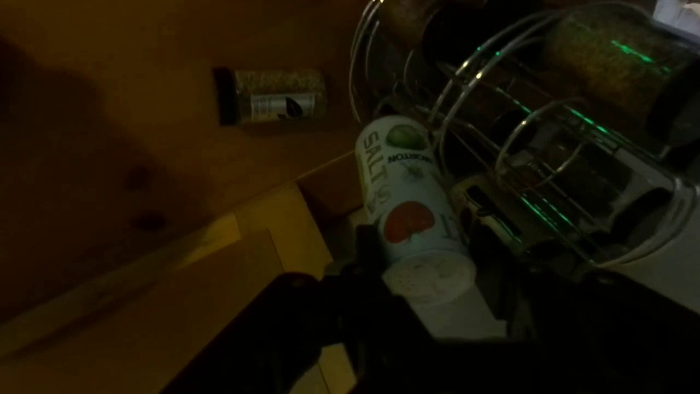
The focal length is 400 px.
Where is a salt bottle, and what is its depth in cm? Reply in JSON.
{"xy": [401, 169], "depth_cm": 17.7}
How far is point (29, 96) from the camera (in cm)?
29.2
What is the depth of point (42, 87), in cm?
29.0
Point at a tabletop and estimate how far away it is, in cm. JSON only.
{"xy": [181, 148], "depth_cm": 36.1}
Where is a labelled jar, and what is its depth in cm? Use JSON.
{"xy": [281, 96], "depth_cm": 32.1}
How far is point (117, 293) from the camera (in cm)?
40.1
